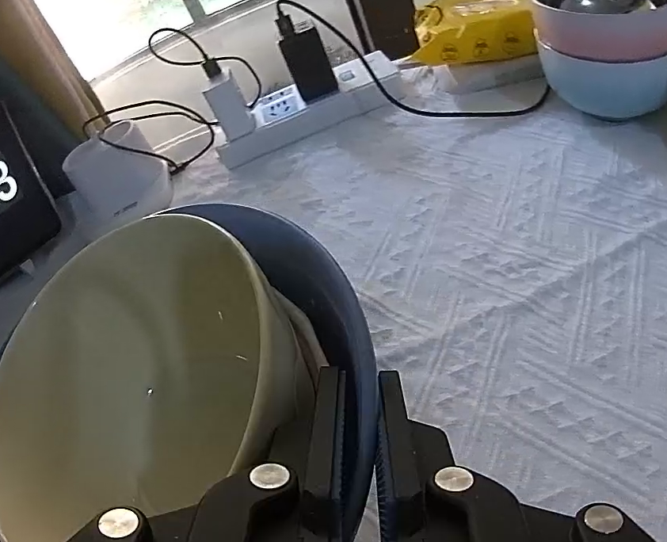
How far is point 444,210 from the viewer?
1.045 ft

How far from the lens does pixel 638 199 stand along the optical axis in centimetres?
26.3

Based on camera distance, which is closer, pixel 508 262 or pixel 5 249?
pixel 508 262

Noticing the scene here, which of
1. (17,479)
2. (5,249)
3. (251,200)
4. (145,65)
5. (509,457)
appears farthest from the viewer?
(145,65)

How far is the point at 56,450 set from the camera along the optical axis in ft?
0.48

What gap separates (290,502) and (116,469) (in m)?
0.11

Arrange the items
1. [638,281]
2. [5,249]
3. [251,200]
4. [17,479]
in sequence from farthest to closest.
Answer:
[5,249] → [251,200] → [638,281] → [17,479]

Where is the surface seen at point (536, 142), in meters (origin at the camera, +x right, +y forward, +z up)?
(0.151, 0.331, 0.095)

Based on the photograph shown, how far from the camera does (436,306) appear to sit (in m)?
0.27

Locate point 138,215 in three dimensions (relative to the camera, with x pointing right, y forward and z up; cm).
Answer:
(-18.6, 43.6, 5.2)

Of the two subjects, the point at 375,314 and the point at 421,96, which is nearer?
the point at 375,314

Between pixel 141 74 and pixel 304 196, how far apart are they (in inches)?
68.94

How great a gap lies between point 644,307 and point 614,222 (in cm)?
6.5

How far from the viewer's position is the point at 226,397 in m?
0.16

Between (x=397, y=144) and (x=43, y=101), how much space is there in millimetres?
370

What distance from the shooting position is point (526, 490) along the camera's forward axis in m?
0.19

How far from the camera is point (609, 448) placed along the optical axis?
0.18 meters

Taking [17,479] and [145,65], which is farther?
[145,65]

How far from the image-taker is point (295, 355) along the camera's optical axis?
0.12 meters

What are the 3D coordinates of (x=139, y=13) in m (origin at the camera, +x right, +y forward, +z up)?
(-0.801, 1.668, 1.036)

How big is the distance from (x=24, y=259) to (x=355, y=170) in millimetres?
361

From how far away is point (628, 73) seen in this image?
0.26 meters

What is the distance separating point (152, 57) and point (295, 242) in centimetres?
196.9
